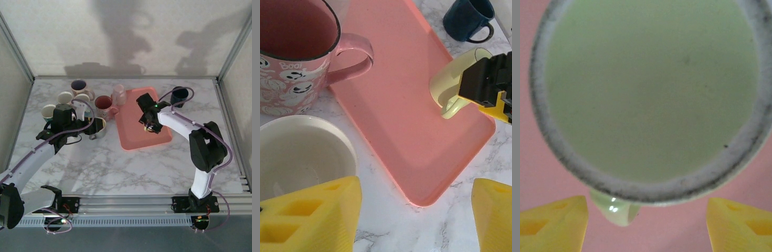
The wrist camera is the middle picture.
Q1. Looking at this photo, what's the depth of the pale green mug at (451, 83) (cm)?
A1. 34.7

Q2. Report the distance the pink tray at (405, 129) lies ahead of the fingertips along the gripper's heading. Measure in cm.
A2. 21.4

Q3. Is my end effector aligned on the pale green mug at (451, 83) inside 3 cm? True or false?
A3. False

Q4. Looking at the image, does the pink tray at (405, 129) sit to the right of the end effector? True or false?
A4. False

